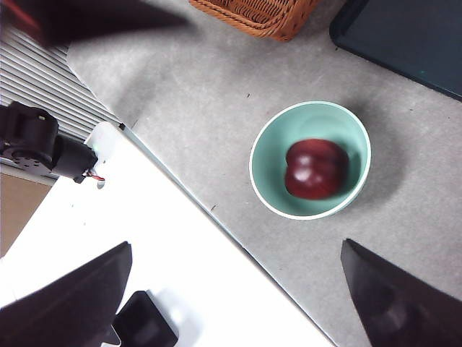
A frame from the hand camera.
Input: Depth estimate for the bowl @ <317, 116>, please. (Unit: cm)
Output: Approximately 34.4 cm.
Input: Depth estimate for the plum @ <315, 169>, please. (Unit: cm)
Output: Approximately 30.8 cm.
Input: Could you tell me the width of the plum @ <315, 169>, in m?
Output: Approximately 0.058 m.
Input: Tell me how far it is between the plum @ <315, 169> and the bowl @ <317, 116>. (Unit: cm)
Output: Approximately 6.7 cm.
